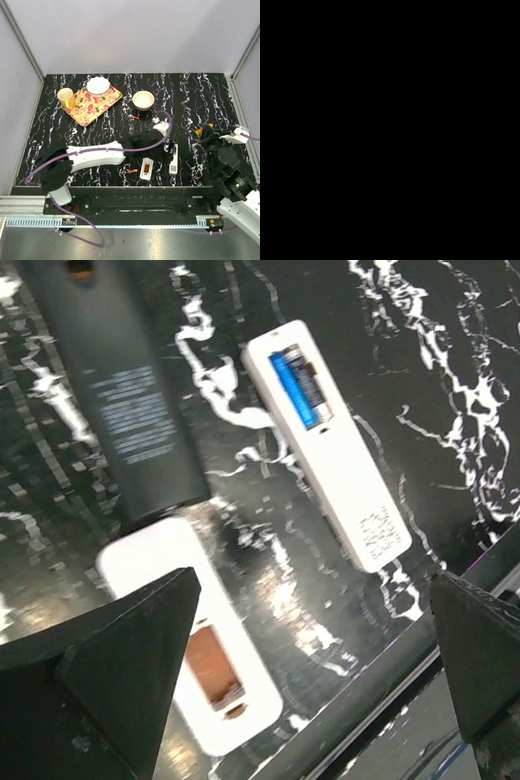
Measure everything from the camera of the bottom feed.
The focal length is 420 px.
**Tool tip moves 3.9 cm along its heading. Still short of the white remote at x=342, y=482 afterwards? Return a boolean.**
true

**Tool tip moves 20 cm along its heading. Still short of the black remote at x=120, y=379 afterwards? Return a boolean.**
false

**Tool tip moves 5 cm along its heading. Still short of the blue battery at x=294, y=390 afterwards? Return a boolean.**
true

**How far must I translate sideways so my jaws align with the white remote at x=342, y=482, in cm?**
right: 1.6 cm

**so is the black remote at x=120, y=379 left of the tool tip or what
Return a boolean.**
true

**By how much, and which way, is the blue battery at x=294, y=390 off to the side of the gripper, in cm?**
left: 1.1 cm

